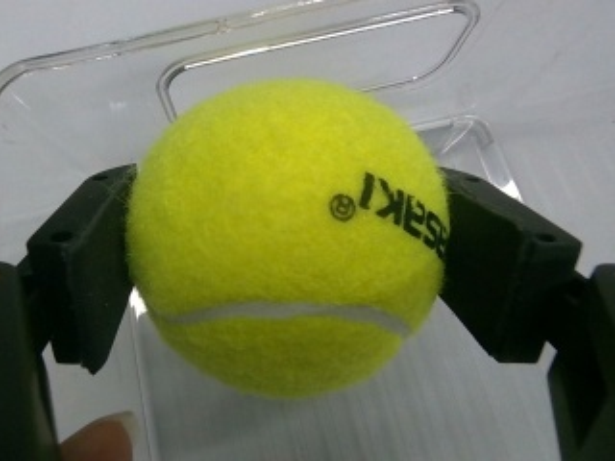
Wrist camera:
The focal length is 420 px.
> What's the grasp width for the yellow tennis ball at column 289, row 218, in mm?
About 69 mm.
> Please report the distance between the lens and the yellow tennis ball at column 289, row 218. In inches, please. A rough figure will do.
About 3 in.
